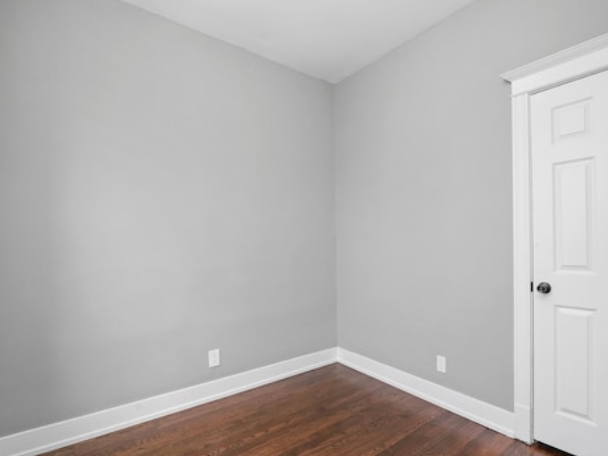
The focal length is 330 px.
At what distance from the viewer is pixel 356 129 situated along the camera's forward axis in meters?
3.32

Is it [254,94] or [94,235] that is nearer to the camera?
[94,235]

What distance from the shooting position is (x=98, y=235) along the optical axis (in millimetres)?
2403

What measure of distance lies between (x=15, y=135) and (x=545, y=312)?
3323mm

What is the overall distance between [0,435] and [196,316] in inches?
47.7

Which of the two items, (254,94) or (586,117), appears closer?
(586,117)

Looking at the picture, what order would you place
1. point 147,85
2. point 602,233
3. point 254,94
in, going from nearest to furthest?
1. point 602,233
2. point 147,85
3. point 254,94

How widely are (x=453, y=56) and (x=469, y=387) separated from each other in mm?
2410

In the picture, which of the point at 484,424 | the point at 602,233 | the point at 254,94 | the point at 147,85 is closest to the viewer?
the point at 602,233

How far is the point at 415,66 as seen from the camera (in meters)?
2.74

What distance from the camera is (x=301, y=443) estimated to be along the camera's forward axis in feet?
6.69

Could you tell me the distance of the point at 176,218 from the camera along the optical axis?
2.68 m

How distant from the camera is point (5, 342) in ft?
6.89

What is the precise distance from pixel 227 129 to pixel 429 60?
172 centimetres

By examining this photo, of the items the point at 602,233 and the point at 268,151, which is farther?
the point at 268,151

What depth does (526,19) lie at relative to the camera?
2013 mm

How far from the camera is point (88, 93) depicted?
2435mm

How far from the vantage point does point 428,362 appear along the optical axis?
2512mm

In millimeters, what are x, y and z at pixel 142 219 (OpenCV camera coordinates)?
(-1129, -47, 2553)

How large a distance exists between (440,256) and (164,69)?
2502 millimetres

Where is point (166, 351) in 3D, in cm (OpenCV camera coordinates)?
(-100, 93, 257)

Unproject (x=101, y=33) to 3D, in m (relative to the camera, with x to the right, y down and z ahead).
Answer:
(-1.33, -1.28, 2.51)

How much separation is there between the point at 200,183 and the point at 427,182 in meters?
1.80
